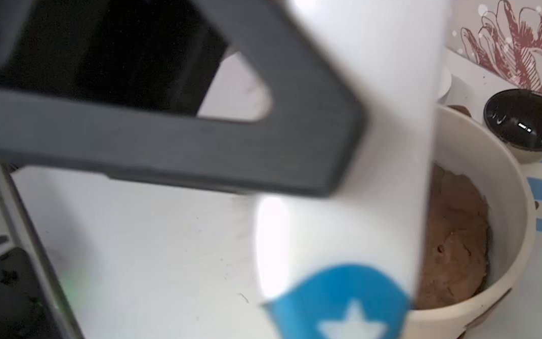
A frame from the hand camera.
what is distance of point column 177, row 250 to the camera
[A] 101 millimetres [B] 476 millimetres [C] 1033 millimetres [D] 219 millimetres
B
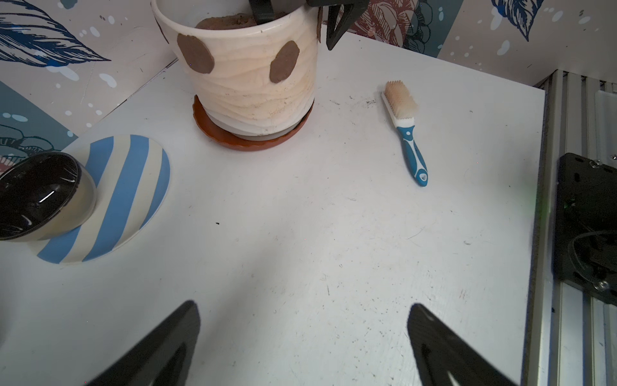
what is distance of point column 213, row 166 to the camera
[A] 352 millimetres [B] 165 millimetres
A
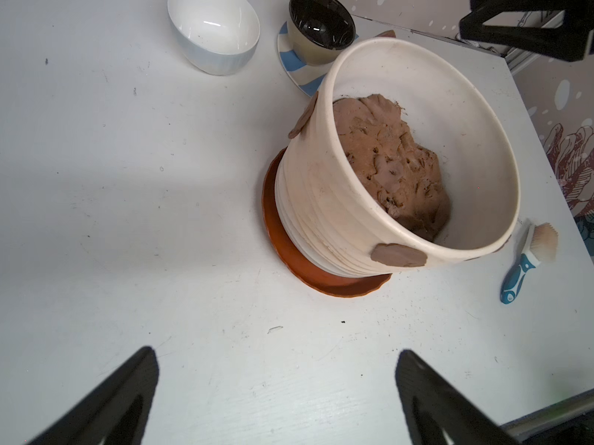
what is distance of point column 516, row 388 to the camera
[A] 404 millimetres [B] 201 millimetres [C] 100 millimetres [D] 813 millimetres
A
